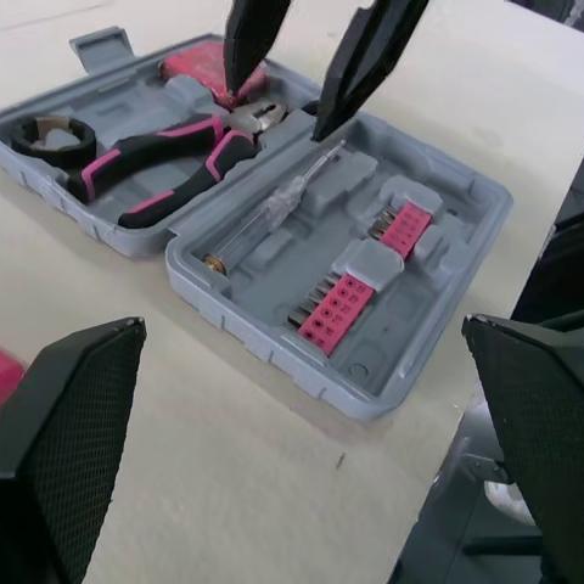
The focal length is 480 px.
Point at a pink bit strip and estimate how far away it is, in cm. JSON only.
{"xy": [336, 313], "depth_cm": 20.9}
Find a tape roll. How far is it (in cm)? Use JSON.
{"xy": [31, 130], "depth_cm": 25.8}
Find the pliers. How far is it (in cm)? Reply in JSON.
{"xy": [228, 136], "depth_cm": 27.5}
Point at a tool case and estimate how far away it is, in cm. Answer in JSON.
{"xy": [385, 169], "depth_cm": 30.7}
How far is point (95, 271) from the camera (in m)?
0.223
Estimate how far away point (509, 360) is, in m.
0.086
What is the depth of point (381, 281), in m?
0.223
